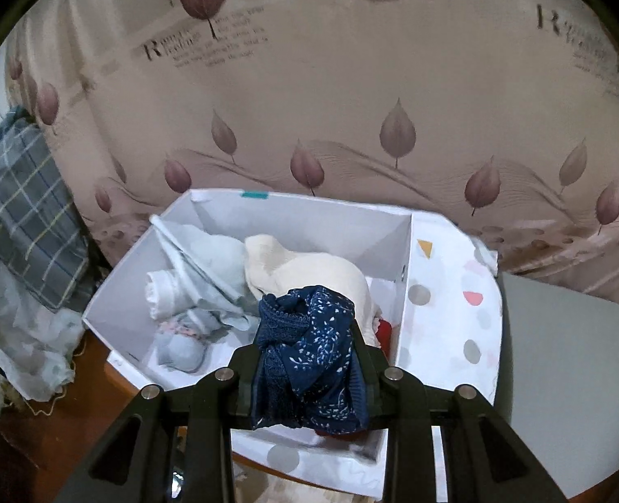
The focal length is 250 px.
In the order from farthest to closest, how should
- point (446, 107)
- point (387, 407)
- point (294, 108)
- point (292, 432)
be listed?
1. point (294, 108)
2. point (446, 107)
3. point (292, 432)
4. point (387, 407)

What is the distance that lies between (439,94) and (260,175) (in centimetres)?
33.2

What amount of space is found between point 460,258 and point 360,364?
32.2cm

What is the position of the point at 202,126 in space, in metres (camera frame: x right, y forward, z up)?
(-0.190, 0.384, 0.226)

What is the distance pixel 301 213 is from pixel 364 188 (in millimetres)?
171

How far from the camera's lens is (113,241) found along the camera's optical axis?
1.913ft

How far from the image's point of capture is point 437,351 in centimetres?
24.1

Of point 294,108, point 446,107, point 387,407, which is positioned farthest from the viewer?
point 294,108

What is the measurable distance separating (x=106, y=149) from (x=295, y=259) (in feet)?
1.77

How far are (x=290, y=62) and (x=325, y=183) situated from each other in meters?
0.21

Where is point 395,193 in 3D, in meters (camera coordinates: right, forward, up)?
(0.143, 0.397, 0.097)

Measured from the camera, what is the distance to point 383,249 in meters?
0.28

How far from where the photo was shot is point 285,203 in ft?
0.93

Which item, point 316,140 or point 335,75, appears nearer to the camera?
point 335,75

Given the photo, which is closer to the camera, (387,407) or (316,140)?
(387,407)

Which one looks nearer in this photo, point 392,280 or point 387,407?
point 387,407

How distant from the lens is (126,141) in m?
0.40

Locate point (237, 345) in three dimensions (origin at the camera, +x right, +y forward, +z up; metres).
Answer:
(-0.083, 0.268, -0.107)

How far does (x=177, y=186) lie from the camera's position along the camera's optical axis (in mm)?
488

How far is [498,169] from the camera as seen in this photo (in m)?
0.28

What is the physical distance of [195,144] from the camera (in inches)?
16.48

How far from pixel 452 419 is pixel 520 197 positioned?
394 millimetres

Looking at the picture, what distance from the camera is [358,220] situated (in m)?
0.27
